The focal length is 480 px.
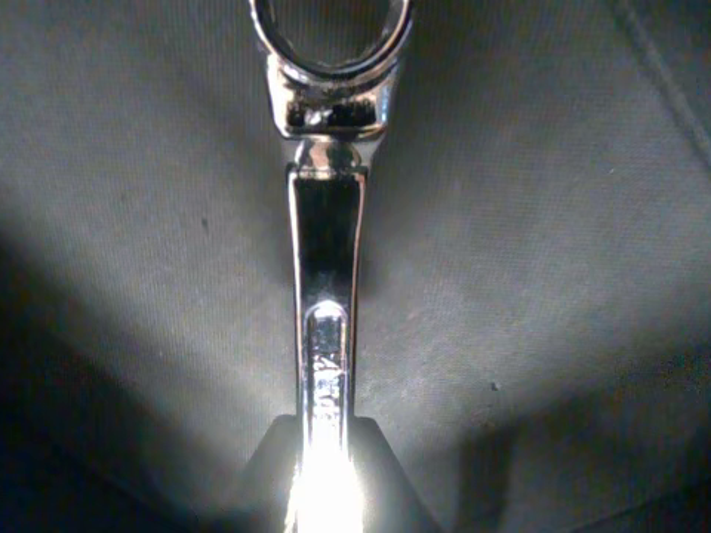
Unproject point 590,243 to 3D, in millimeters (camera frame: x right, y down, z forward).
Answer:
(49, -5, 103)

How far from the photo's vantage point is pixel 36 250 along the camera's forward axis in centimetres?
11.0

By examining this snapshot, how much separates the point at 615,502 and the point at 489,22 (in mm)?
130

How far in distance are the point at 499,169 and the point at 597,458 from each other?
0.281 feet

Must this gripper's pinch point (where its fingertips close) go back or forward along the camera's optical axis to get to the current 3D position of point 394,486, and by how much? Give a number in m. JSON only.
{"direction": "back", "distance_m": 0.028}

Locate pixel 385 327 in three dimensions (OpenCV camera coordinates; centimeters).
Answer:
(0.7, 1.5, 11.5)

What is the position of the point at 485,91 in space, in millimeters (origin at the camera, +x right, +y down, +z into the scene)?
(24, -32, 90)

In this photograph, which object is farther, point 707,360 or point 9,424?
point 9,424

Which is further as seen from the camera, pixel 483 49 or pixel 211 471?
pixel 211 471

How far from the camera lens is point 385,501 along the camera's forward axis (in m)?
0.06

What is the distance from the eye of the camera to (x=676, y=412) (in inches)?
4.80

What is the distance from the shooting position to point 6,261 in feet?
0.37

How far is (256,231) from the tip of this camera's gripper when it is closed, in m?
0.05

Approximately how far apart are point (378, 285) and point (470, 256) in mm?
21

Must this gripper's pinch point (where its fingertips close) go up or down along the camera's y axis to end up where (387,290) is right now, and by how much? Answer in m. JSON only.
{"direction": "up", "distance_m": 0.029}

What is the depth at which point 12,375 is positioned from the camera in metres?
0.13

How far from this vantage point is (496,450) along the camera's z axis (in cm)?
13.2

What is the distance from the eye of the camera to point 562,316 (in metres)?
0.11

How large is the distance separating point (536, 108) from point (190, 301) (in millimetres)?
86

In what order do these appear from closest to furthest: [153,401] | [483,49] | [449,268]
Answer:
[483,49], [449,268], [153,401]

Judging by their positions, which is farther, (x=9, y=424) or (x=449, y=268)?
(x=9, y=424)

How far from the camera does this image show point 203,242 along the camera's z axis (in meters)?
0.11

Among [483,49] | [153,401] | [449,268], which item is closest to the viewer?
[483,49]

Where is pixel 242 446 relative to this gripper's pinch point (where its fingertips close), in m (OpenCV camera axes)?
(-0.026, 0.017, 0.042)

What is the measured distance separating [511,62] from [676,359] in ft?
0.26

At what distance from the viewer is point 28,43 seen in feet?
0.29

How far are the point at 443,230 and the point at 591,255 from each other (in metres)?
0.03
